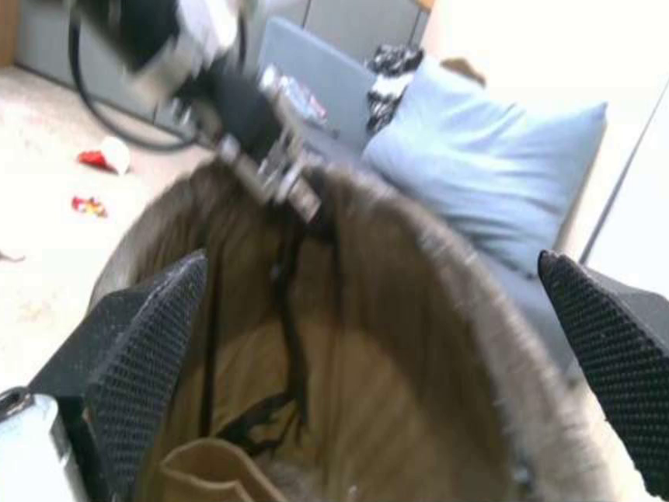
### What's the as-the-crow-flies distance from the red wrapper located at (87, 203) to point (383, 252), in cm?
About 101.8 cm, straight-line.

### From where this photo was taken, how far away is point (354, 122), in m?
Maybe 1.717 m.

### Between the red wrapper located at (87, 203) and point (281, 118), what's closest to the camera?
Point (281, 118) is nearer.

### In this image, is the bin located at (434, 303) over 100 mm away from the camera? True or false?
True.

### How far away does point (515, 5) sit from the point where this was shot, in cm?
It's 126.0 cm away.

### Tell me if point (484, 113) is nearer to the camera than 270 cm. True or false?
True.

